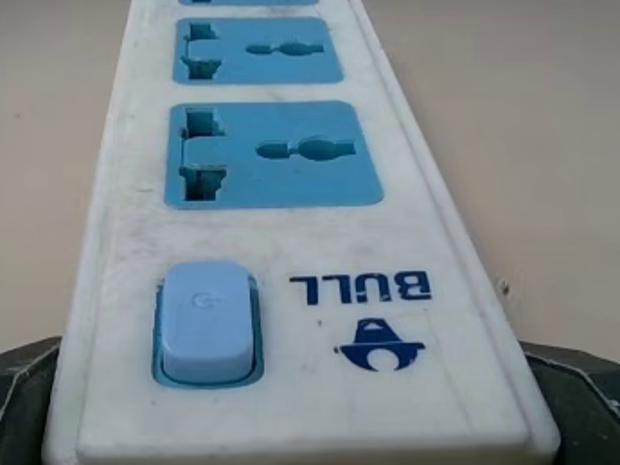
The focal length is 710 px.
est. distance the spot at pixel (x=184, y=444) to the spot at pixel (x=329, y=429) (cm) = 1.5
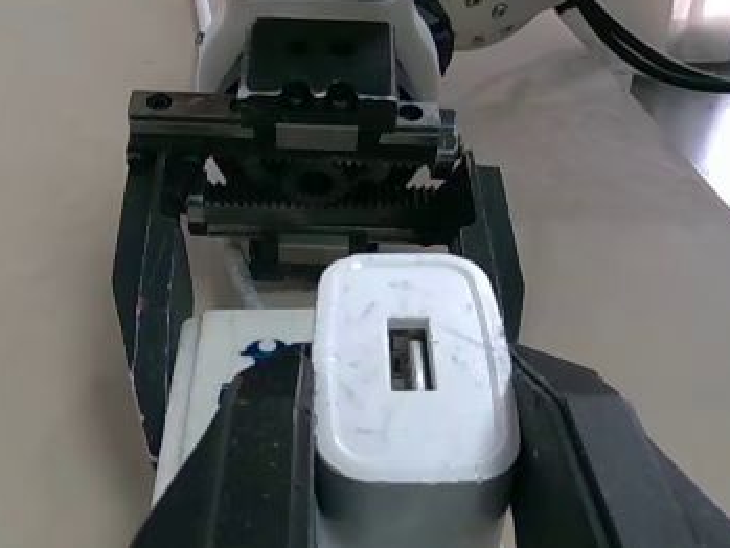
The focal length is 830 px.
est. distance the spot at pixel (x=233, y=505) to the spot at pixel (x=576, y=306) (cm) = 16.5
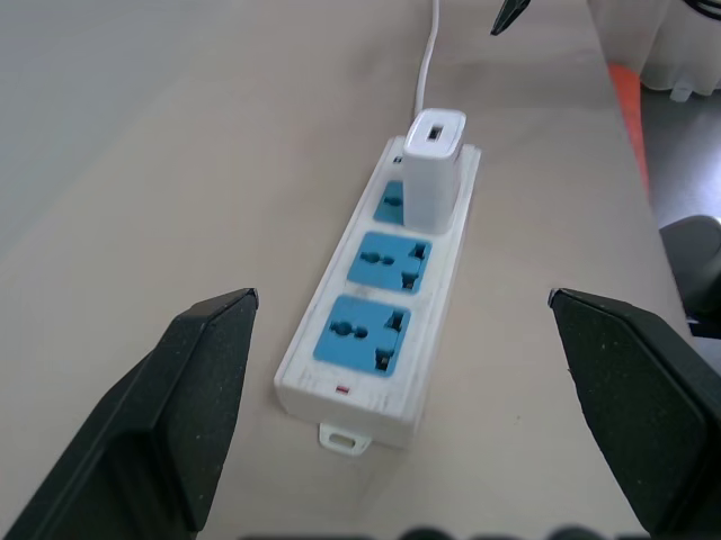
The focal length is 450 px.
est. distance the spot at pixel (x=99, y=411) to the spot at pixel (x=648, y=266) (cm) = 25.1
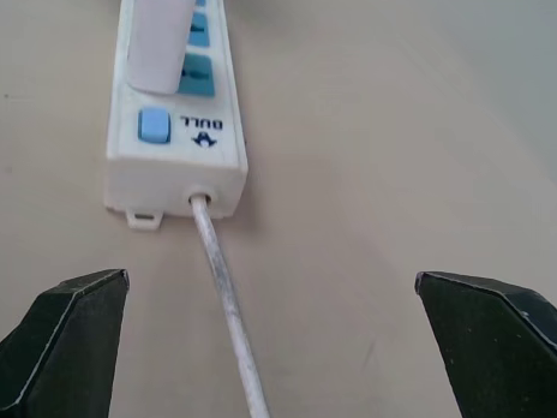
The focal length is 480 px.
est. distance the spot at pixel (x=185, y=245) to the spot at pixel (x=263, y=221) (cm) = 4.2
